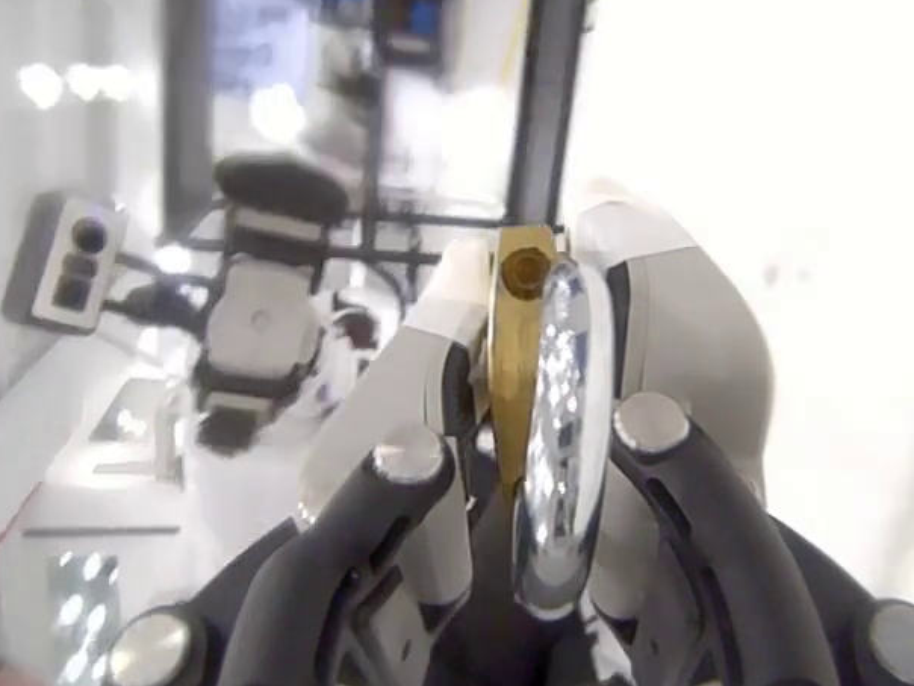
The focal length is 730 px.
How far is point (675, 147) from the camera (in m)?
0.44
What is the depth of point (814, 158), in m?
0.31
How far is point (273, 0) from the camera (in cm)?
385.3
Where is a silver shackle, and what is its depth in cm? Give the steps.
Location: (559, 439)
Endpoints: (545, 618), (589, 260)
Size in the image = sqrt((589 - 545)**2 + (618 - 260)**2) = 361 px
True size ~ 4.6 cm
Distance = focal length * true size / size in the image = 730 * 4.6 / 361 = 9.3 cm
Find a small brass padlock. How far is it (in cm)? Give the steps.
Location: (510, 352)
Endpoints: (496, 445), (531, 226)
Size in the image = sqrt((531 - 496)**2 + (445 - 226)**2) = 222 px
True size ~ 3.2 cm
Distance = focal length * true size / size in the image = 730 * 3.2 / 222 = 10.5 cm
